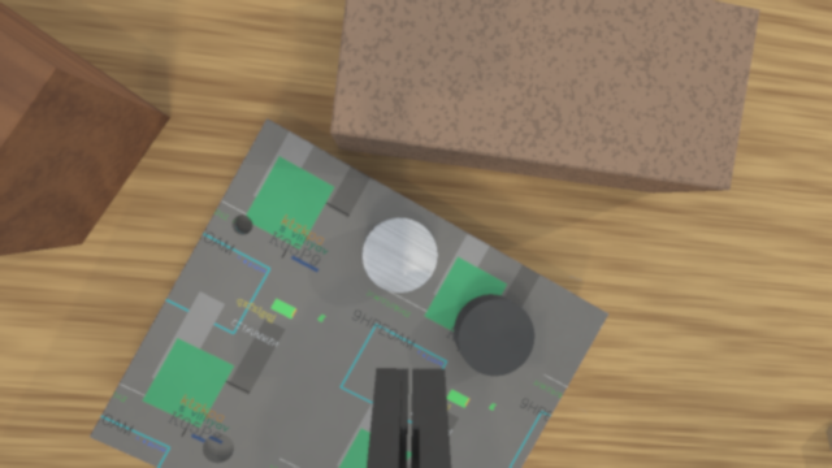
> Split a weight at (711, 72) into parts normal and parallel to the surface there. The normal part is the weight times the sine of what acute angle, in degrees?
90
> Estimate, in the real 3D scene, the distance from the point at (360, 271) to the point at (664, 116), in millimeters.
122
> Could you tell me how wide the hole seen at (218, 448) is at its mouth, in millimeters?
11
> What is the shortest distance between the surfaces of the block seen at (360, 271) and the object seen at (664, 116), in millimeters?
5
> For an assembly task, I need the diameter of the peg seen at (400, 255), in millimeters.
26
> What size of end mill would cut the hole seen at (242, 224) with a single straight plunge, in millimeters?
7
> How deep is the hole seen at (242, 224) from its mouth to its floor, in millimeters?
6
